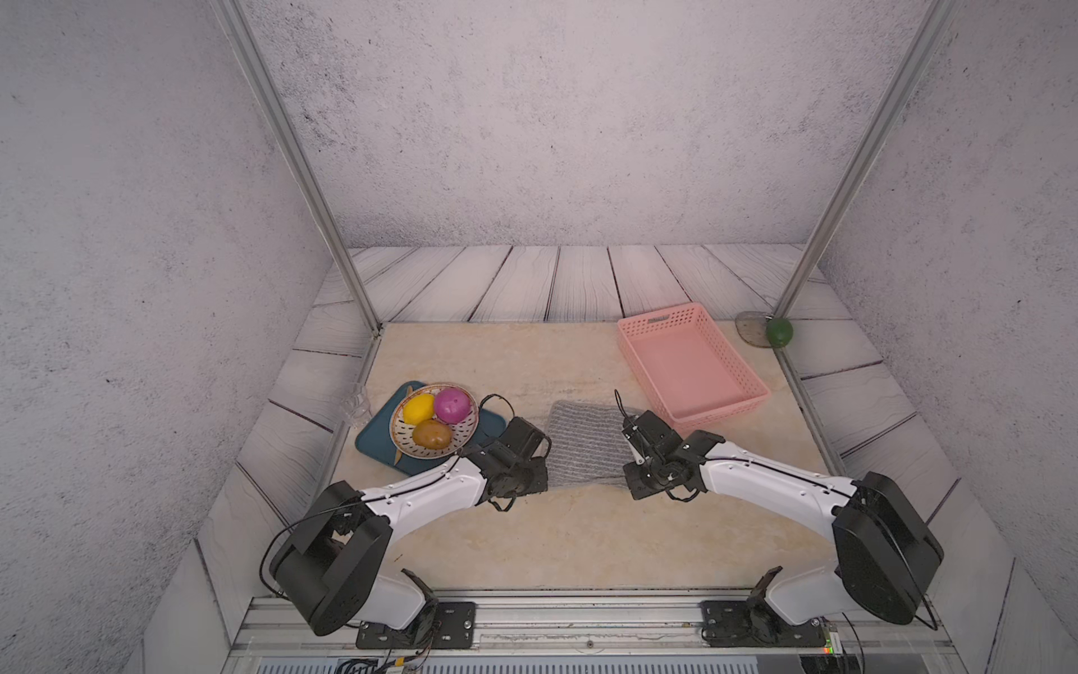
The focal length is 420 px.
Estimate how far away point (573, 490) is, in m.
0.921
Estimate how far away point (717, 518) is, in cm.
87.7
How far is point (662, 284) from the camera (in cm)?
117.0
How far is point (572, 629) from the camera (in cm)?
75.5
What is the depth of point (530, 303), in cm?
121.5
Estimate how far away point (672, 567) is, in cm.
81.5
